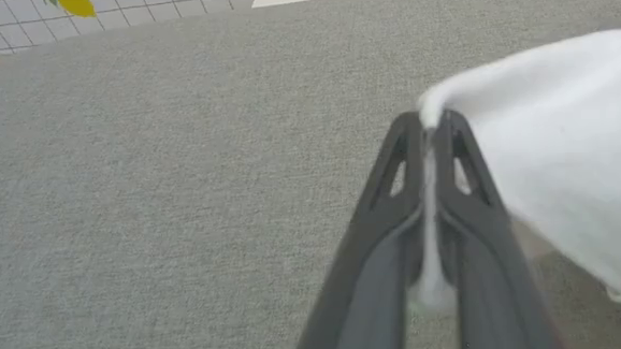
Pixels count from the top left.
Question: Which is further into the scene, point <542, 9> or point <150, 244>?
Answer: point <542, 9>

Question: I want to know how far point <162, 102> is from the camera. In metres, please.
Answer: 0.326

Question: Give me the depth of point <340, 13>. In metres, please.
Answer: 0.364

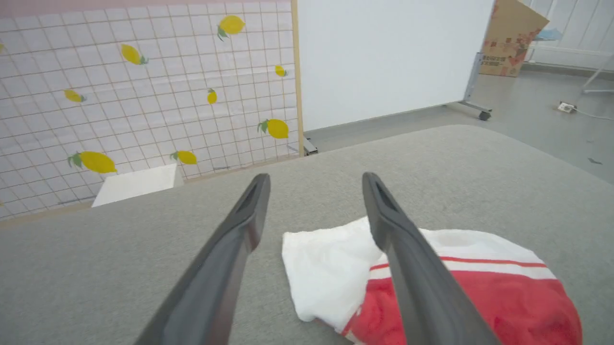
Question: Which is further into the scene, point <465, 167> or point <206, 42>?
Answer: point <206, 42>

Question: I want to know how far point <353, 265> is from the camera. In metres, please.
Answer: 0.222

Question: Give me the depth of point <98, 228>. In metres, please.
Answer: 0.285

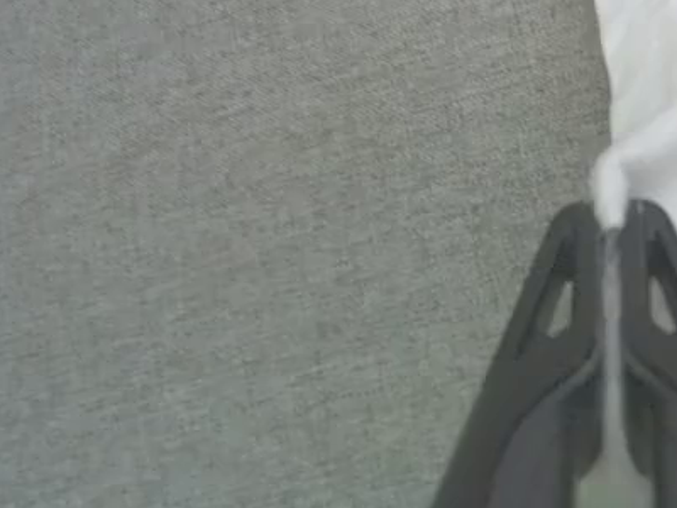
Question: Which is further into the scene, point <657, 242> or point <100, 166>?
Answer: point <100, 166>

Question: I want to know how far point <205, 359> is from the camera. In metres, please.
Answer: 0.183

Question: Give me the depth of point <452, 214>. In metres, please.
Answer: 0.169

